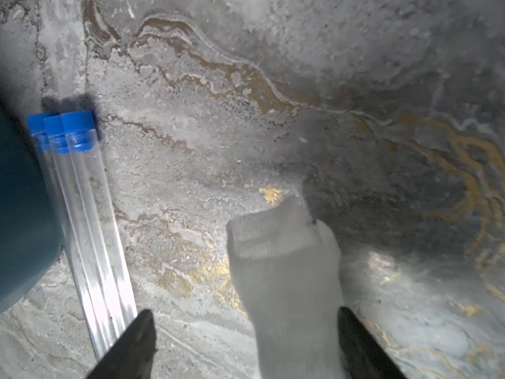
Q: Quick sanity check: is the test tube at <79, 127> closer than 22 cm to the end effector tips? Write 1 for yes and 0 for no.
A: 1
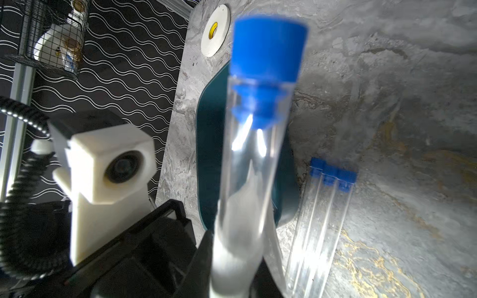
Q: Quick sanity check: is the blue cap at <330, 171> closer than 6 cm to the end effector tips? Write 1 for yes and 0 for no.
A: 0
